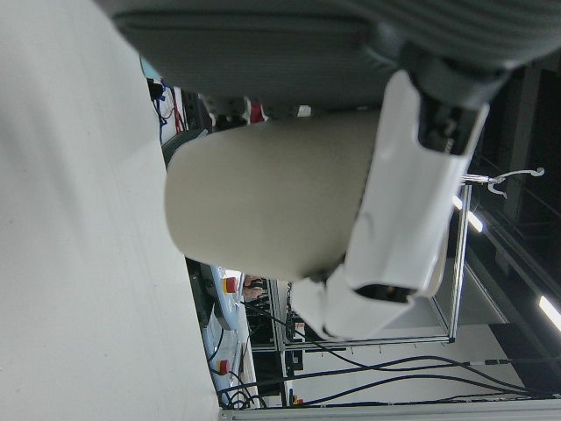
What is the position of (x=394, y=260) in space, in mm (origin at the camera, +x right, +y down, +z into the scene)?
(24, 11, 87)

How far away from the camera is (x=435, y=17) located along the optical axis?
2.23 inches

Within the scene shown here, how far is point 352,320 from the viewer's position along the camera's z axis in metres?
0.106

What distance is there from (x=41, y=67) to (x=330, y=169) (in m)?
0.262

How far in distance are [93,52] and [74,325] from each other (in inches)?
9.01

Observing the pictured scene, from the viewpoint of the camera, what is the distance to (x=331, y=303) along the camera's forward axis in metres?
0.110

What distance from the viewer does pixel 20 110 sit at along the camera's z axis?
25.8 centimetres

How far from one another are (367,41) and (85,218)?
30.6 centimetres

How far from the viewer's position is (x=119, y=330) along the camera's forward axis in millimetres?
365

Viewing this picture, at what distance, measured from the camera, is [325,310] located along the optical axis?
11.4 cm

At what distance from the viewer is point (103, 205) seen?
0.353m

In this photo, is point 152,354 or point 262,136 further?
point 152,354

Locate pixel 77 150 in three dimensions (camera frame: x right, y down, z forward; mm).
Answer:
(-161, -46, 319)

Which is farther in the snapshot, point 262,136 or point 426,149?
point 262,136

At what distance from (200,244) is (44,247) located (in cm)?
19.2

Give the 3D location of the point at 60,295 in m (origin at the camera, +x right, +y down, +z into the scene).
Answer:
(-0.156, 0.061, 0.284)

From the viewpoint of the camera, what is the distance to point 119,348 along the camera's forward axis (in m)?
0.362

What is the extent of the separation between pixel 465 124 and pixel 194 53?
0.174 feet

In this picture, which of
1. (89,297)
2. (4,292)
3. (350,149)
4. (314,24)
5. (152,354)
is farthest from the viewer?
(152,354)

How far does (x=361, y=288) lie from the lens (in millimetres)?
97

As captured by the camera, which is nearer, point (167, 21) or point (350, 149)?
point (167, 21)

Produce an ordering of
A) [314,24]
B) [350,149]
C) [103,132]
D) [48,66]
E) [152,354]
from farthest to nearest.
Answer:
[152,354], [103,132], [48,66], [350,149], [314,24]

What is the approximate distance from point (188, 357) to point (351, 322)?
19.30 inches
